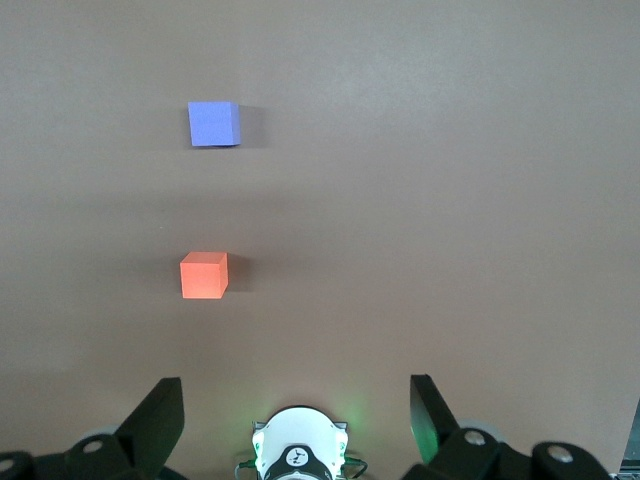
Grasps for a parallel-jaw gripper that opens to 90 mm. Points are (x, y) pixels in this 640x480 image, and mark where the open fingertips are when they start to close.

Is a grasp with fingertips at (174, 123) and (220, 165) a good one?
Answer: No

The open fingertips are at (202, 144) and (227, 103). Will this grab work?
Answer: No

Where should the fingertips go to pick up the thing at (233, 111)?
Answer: [[214, 97], [220, 149]]

